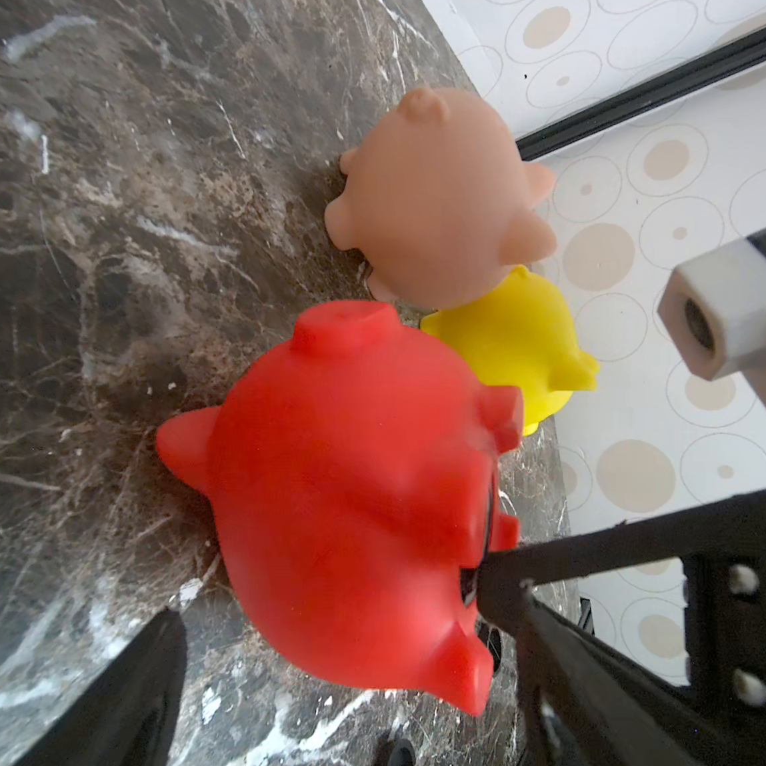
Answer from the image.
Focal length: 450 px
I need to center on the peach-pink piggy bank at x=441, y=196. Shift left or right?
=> right
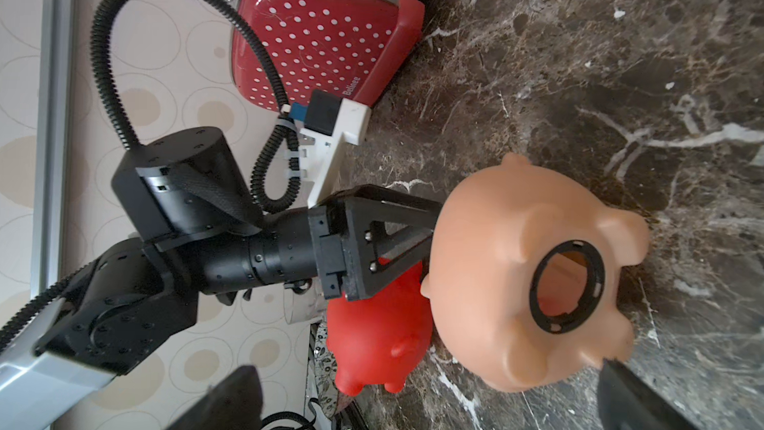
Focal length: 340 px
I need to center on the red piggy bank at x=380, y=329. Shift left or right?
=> left
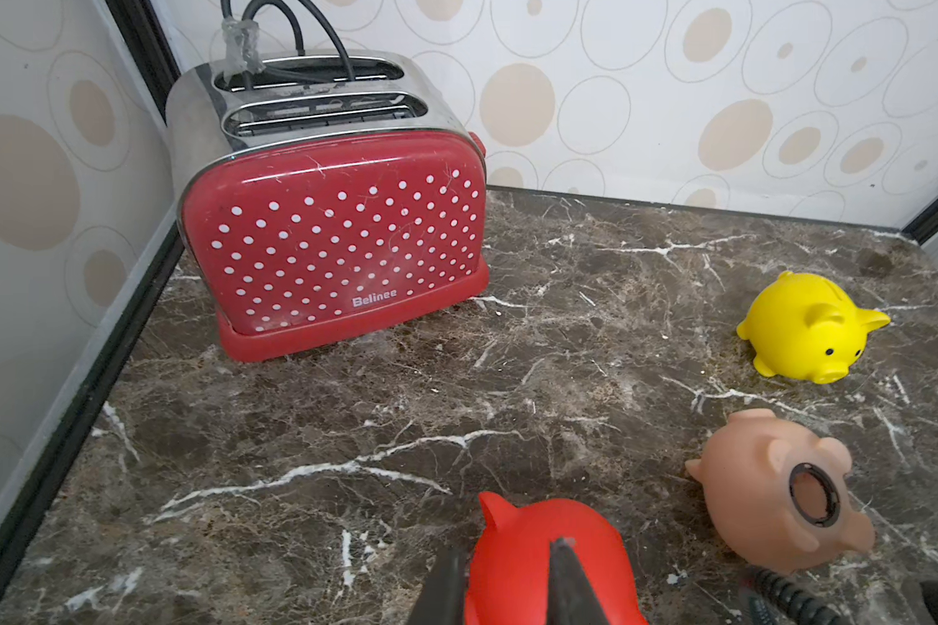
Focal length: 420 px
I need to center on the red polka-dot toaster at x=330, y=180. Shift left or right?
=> left
